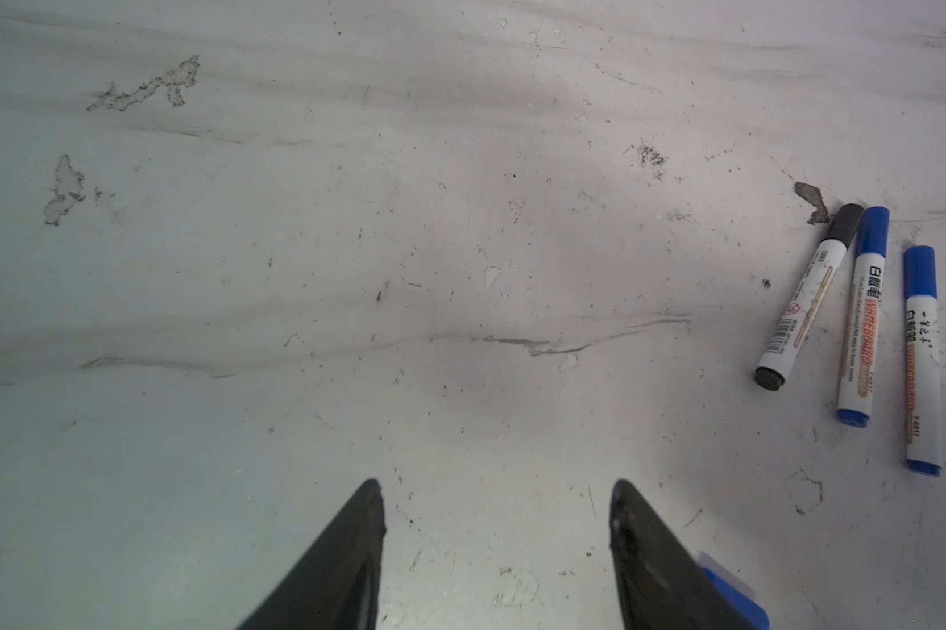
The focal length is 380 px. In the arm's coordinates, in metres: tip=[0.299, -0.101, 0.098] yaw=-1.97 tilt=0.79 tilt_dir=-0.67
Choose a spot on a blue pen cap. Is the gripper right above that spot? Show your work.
Blue pen cap: at (922, 254)
Where the gripper would land: (449, 464)
Offset right in the picture ≈ 0.311 m
Offset up in the picture ≈ 0.113 m
Picture right, in the arm's axes = (cos(yaw), sin(yaw)) = (cos(-1.97), sin(-1.97)) = (-0.389, -0.921)
Picture up, in the arm's axes = (-sin(yaw), cos(yaw)) = (0.921, -0.389)
Move = offset right · picture right + offset up · picture up = 0.311 · (-0.389, -0.921) + 0.113 · (0.921, -0.389) = (-0.017, -0.330) m
Goal = tip + move = (0.299, -0.101) + (-0.017, -0.330) = (0.282, -0.431) m
Length of the move = √((-0.017)² + (-0.330)²) = 0.330 m
Lined up (within 0.02 m)? 0.330 ≥ 0.02, so no
